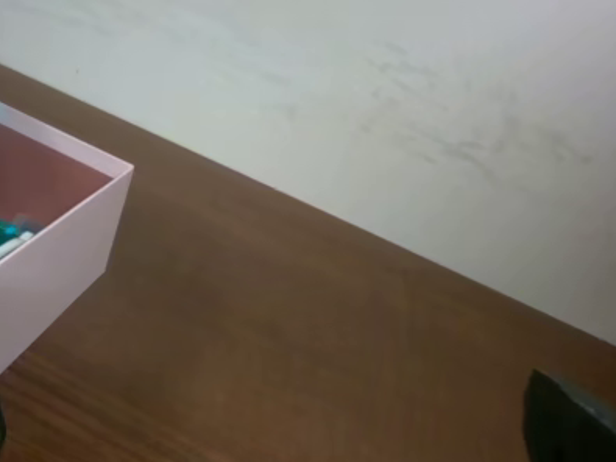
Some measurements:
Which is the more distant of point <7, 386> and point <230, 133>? point <230, 133>
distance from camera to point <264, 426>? approximately 31.5 centimetres
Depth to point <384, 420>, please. approximately 37.0 centimetres
